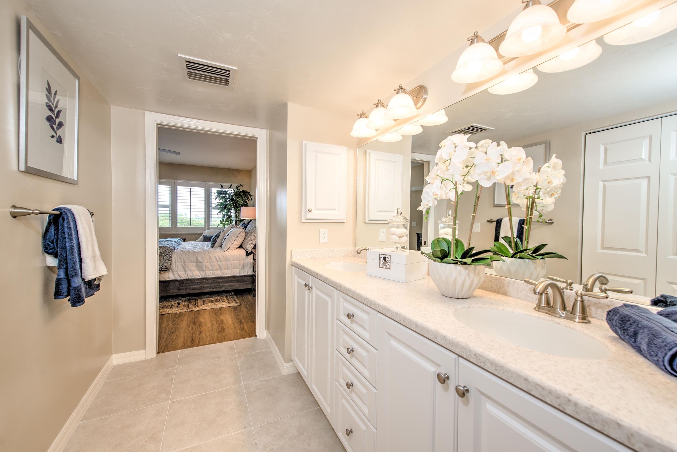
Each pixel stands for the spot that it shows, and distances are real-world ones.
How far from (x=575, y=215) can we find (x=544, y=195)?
0.13 m

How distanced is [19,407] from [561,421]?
1.92 metres

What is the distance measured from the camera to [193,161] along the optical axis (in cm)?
623

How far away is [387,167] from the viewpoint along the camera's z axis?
7.22 feet

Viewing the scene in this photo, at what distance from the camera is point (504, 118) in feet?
4.19

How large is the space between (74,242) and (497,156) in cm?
205

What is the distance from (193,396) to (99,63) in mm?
2238

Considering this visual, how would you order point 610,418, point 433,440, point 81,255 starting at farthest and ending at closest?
1. point 81,255
2. point 433,440
3. point 610,418

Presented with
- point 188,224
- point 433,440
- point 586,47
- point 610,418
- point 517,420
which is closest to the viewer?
point 610,418

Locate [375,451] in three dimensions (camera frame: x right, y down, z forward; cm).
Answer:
(15, 91, 112)

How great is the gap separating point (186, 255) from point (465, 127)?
4.09 meters

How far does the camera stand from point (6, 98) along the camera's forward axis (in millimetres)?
1104

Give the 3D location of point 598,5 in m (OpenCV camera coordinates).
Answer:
(0.85, -0.72, 0.90)

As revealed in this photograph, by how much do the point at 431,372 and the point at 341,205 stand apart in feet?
5.51

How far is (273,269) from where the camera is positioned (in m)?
2.62

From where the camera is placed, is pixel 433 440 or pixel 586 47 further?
pixel 586 47

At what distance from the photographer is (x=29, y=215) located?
49.9 inches

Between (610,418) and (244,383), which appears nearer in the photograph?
(610,418)

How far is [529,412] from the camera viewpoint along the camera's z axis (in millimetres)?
590

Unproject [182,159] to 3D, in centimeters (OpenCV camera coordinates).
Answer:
(-342, -145, 604)

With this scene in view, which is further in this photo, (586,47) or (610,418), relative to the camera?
(586,47)

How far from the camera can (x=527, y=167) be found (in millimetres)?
1117

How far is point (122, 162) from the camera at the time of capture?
2348 millimetres
